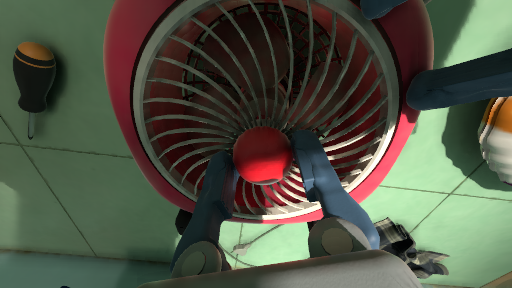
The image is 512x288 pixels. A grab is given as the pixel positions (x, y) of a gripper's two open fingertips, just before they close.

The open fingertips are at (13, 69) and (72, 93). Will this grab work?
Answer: Yes

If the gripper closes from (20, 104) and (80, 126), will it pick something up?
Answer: No

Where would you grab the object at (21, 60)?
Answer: [[8, 55], [79, 85]]

